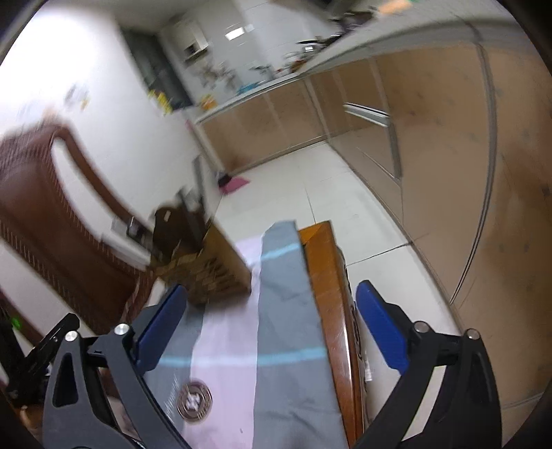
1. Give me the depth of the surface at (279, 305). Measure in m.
It's roughly 0.319 meters from the lens.
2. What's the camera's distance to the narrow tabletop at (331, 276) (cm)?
It's 32.9 centimeters away.
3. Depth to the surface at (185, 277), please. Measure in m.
I'd estimate 0.343 meters.
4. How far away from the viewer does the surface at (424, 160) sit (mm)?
Estimated at 434 millimeters.
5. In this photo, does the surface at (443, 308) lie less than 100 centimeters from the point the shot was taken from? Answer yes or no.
yes
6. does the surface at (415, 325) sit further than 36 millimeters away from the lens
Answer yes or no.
yes
